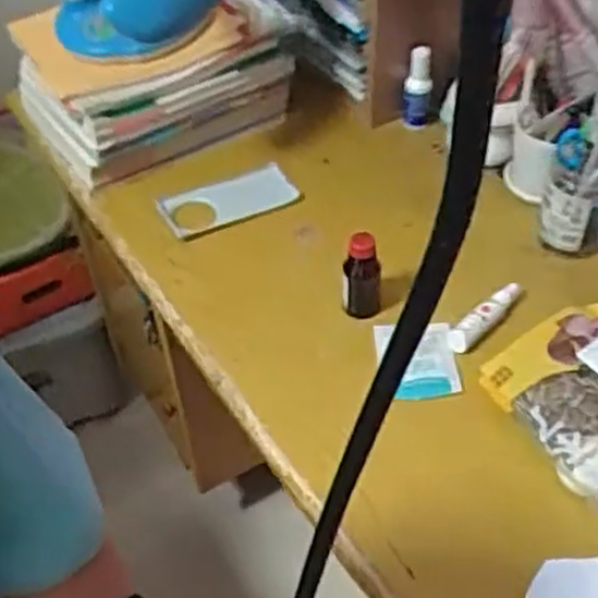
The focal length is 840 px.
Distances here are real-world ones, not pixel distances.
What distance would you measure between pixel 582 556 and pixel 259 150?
2.401ft

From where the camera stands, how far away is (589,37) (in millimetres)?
993

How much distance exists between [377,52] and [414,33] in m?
0.08

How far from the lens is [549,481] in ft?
2.51

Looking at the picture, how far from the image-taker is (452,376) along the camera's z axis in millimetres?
865

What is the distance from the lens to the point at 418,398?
33.86 inches

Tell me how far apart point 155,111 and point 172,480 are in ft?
2.85

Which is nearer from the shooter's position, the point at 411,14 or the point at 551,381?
the point at 551,381

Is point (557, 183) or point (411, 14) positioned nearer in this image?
point (557, 183)

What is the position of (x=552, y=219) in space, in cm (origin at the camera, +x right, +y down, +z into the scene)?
(29.8, -9.1, 98.5)

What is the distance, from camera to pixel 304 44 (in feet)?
4.28

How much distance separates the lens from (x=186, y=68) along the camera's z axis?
1.20 metres

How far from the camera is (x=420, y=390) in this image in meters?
0.86

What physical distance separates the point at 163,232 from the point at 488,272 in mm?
414

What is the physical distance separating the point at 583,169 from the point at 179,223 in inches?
19.43

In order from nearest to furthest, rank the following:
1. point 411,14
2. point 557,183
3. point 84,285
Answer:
point 557,183
point 411,14
point 84,285

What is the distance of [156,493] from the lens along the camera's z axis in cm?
175.6

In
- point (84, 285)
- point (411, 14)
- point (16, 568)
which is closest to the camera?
point (16, 568)

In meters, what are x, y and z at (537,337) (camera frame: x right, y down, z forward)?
(0.243, 0.040, 0.841)

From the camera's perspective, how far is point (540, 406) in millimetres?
812

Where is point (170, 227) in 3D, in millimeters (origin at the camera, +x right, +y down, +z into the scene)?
(-160, -87, 1083)

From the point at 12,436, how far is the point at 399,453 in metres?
0.53
